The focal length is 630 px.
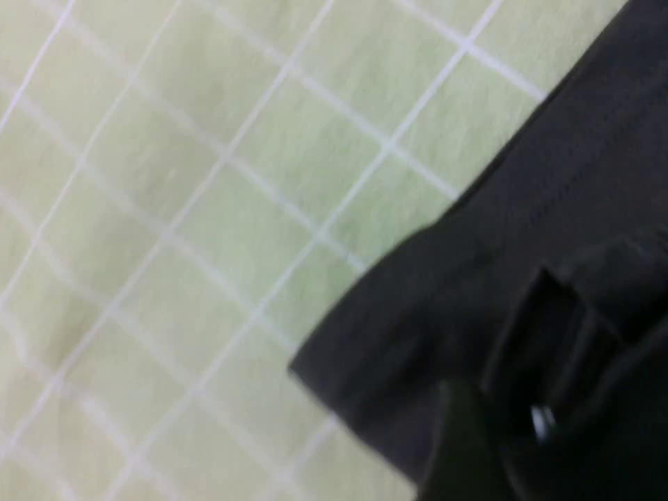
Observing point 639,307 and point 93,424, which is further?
point 93,424

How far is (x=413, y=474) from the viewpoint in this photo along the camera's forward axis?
0.21 metres

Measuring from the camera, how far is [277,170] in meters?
0.24

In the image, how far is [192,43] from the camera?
251 millimetres

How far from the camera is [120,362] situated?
0.873 feet

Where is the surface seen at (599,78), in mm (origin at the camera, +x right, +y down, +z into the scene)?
(79, -51, 187)

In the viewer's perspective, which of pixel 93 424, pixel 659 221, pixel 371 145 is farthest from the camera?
pixel 93 424

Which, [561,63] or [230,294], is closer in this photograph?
[561,63]

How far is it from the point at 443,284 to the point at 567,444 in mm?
59

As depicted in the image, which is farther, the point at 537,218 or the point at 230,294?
the point at 230,294

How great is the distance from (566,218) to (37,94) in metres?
0.23

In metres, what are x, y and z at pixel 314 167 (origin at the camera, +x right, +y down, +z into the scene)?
(-0.007, -0.030, 0.232)

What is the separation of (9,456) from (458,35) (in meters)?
0.26

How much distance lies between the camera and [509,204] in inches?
7.74

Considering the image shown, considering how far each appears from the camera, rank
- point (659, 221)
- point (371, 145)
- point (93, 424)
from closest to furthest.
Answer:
point (659, 221)
point (371, 145)
point (93, 424)

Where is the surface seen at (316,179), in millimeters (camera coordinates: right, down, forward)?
(-6, -26, 231)

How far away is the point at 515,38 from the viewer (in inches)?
7.97

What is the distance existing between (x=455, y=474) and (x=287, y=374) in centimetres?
16.0

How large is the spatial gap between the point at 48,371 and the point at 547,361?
211 mm

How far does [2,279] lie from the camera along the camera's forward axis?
293 millimetres

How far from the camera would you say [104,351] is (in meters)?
0.27

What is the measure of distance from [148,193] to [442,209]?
0.12m

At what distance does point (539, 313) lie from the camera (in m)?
0.19
